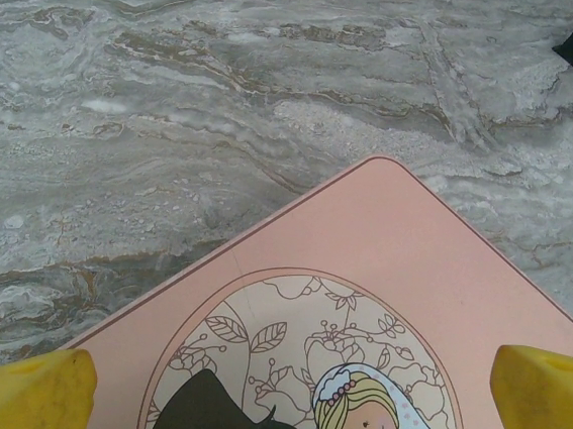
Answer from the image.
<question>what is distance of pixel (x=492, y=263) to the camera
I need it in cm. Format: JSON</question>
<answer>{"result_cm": 18.7}</answer>
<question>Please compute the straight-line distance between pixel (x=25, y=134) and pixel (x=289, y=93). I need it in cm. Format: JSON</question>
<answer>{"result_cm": 21.4}</answer>
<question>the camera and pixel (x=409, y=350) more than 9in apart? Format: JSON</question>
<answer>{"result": false}</answer>
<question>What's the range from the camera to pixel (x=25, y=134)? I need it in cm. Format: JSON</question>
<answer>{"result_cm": 28.1}</answer>
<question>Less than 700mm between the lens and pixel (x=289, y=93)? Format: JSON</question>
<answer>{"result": true}</answer>
